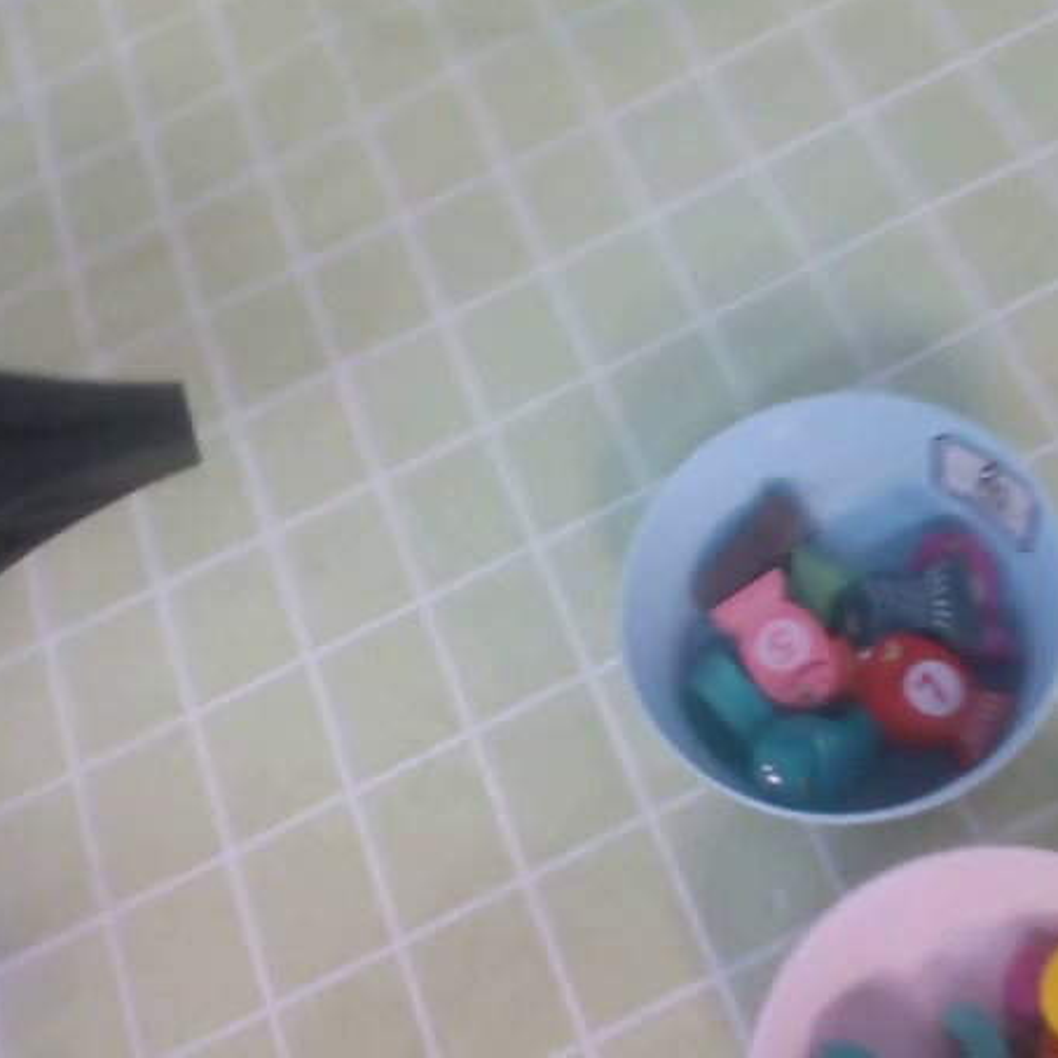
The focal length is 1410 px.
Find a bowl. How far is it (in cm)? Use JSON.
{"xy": [862, 455], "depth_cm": 39.5}
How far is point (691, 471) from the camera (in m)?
0.39
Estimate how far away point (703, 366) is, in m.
0.46
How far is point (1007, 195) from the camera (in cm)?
46.1
